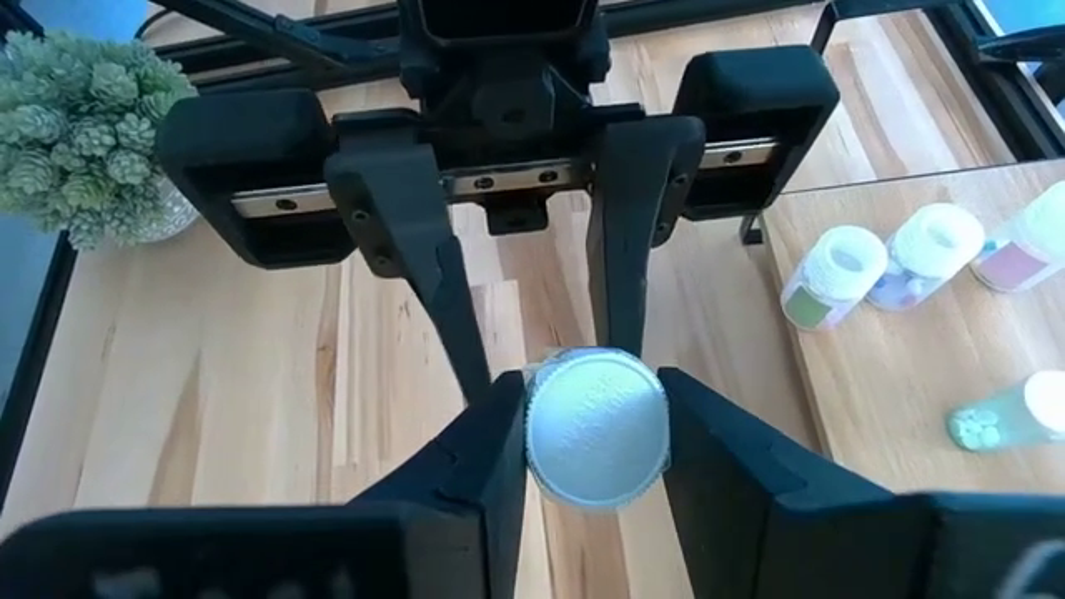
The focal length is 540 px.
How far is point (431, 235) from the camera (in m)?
0.150
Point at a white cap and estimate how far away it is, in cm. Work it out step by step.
Pixel: (596, 418)
Opposite edges: (597, 348), (597, 508)
Apparent size = 508 - 348 = 160 px
True size ≈ 2.6 cm
Depth = focal length × true size / apparent size = 540 × 2.6 / 160 = 8.8 cm
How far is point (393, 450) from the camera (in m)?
0.345
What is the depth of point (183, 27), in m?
0.538
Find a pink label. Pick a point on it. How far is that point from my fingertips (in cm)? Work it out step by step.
Where the fingertips would meet: at (596, 391), depth ≈ 10.9 cm
Pink label: at (1010, 265), depth ≈ 27.9 cm
Forward = object depth - fingertip depth = 27.9 - 10.9 = 17.0 cm
Right of the fingertips ≈ 23.3 cm
Down from the fingertips ≈ -3.6 cm
Distance = √(forward² + right² + down²) = √(17.0² + 23.3² + (-3.6)²) = 29.1 cm
